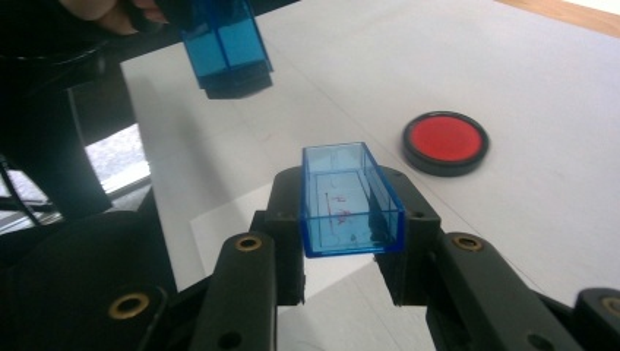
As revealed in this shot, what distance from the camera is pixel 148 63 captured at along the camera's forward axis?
0.46 m

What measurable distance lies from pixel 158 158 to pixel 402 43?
31.8 centimetres

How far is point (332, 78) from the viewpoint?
0.37 metres

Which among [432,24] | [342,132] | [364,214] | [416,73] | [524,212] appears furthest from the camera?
[432,24]

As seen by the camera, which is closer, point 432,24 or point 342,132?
point 342,132

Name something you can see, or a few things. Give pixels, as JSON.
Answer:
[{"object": "clear blue cap", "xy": [350, 199]}]

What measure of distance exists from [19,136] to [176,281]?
11.19 inches

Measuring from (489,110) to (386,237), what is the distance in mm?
279

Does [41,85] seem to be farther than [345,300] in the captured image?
Yes

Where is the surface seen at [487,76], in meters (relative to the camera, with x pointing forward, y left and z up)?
(0.330, -0.187, 0.103)

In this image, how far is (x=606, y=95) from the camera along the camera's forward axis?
0.29 meters

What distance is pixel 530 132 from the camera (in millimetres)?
272

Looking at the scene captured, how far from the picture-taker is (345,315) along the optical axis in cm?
19.6

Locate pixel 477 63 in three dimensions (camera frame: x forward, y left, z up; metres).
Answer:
(0.348, -0.185, 0.123)

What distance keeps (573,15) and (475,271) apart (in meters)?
0.48

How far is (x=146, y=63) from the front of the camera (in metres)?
0.46

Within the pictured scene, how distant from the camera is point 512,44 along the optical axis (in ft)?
1.19

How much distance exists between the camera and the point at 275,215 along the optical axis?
0.258ft
